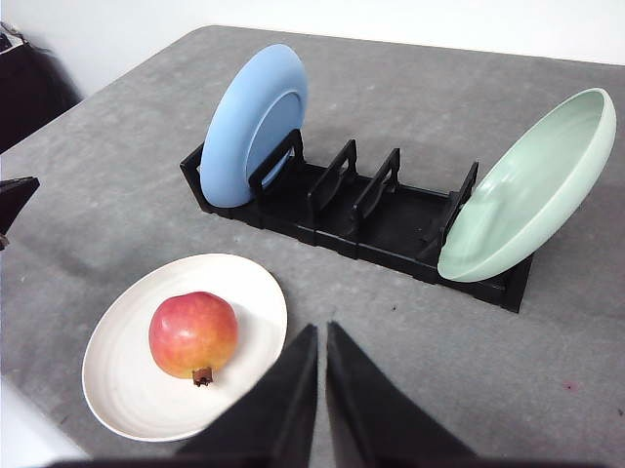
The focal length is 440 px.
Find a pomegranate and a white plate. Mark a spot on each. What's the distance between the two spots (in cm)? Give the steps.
Pomegranate: pixel (193, 329), depth ≈ 38.4 cm
White plate: pixel (140, 402), depth ≈ 40.8 cm
Offset in the image plane ≈ 9.1 cm
Depth offset = 40.8 - 38.4 = 2.4 cm
Straight-line distance = sqrt(offset in the image plane^2 + depth offset^2) = sqrt(9.1^2 + 2.4^2) = 9.4 cm
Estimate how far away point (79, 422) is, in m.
0.413
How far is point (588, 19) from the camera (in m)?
0.643
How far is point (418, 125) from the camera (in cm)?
64.8
